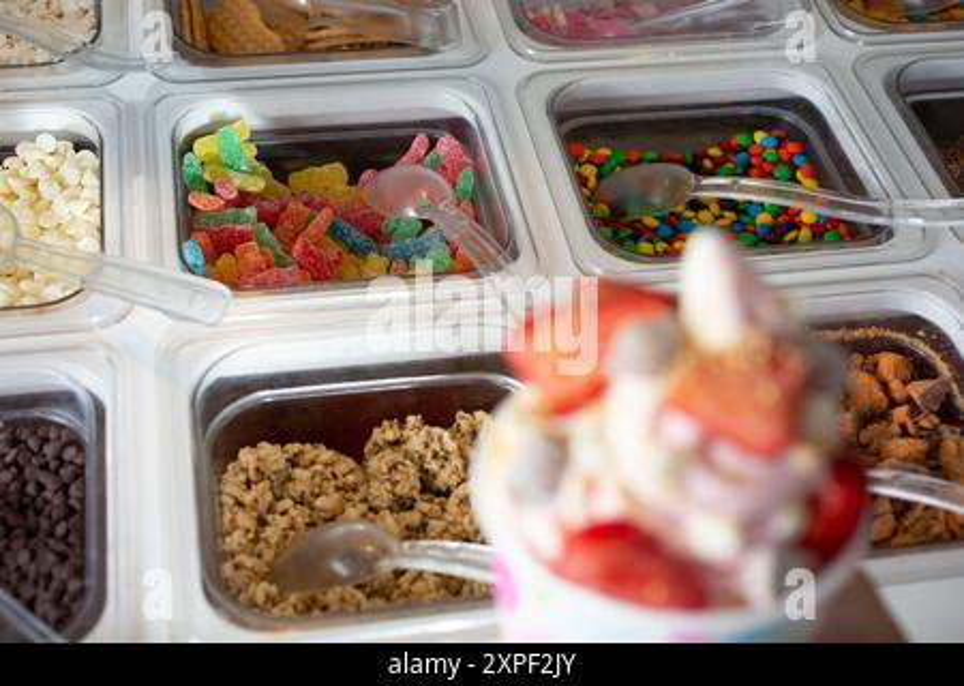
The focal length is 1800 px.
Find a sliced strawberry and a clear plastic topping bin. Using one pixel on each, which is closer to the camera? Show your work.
Sliced strawberry: at (575, 326), depth: about 47.0 cm
Clear plastic topping bin: at (703, 131), depth: about 83.7 cm
Compare the depths: 47.0 < 83.7
Closer: sliced strawberry
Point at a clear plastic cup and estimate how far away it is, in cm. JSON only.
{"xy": [600, 614], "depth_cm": 44.7}
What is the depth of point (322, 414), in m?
0.685
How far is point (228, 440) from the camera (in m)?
0.670
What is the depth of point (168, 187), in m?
0.723
